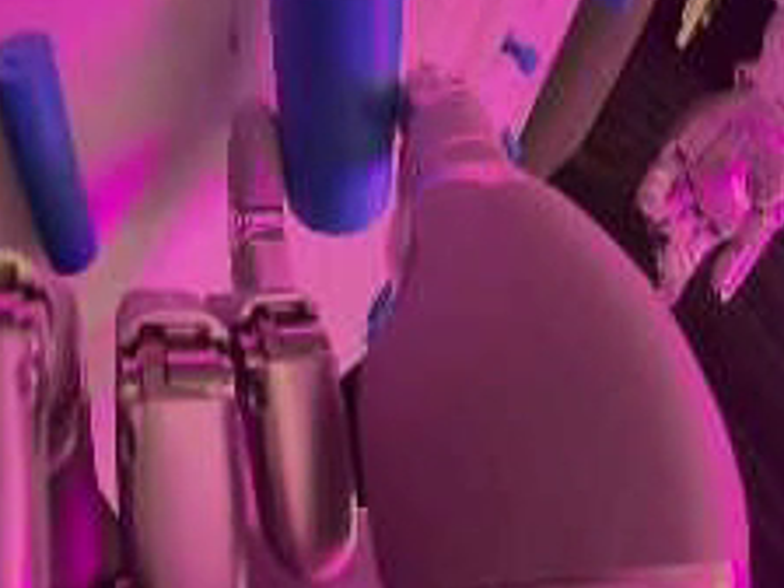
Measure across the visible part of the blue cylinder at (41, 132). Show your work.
Physical size: about 4.8 cm
Opposite edges: (11, 36), (83, 267)
Size in pixels = sqrt((83 - 11)^2 + (267 - 36)^2) = 242 px
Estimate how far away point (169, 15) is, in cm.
10.8
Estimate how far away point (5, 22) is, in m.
0.08
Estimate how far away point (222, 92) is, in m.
0.14
